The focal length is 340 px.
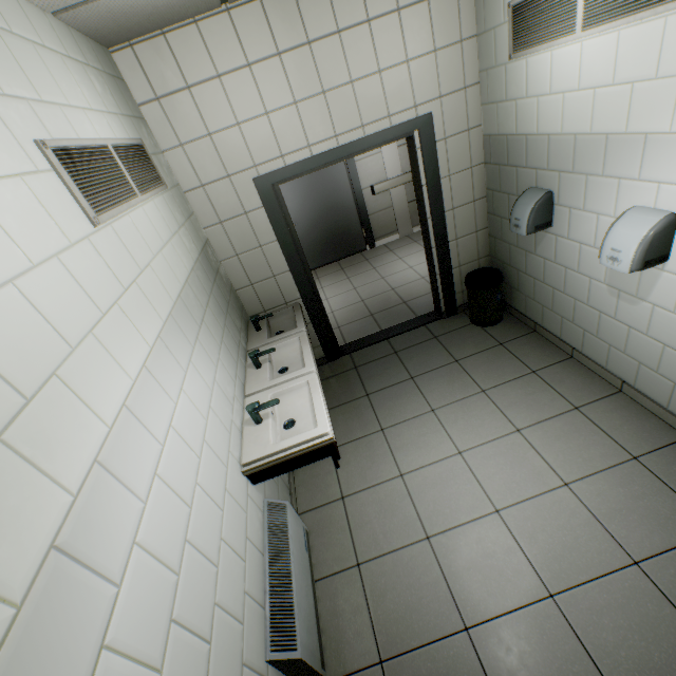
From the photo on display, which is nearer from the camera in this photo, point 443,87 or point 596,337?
point 596,337

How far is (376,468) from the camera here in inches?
111

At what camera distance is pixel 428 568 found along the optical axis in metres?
2.13

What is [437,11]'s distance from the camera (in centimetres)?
271

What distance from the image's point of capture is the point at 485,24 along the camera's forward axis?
2703mm

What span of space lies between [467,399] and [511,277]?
150 centimetres

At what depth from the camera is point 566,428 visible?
2.60 metres

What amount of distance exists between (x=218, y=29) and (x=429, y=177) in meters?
2.09

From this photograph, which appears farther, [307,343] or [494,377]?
[494,377]

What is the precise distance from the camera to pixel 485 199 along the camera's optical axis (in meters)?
3.56

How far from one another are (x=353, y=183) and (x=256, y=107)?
3.67m

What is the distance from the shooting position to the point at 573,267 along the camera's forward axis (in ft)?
9.01

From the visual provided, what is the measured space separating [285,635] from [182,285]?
1970 millimetres

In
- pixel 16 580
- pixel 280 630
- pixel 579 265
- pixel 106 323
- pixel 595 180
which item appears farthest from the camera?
pixel 579 265

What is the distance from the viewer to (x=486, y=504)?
233 cm

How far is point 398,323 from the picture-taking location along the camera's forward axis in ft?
14.4

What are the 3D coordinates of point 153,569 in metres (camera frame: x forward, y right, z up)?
(1.06, -0.58, -0.73)

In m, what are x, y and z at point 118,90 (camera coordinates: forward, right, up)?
(2.34, -1.52, 1.72)

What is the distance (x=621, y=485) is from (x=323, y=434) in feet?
6.44

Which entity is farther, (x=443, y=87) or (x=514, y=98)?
(x=443, y=87)

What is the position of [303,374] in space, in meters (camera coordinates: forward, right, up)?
(2.52, -0.26, -0.27)

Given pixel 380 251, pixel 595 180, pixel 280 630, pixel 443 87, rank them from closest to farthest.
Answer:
pixel 280 630 < pixel 595 180 < pixel 443 87 < pixel 380 251

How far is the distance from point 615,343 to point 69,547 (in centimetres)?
336
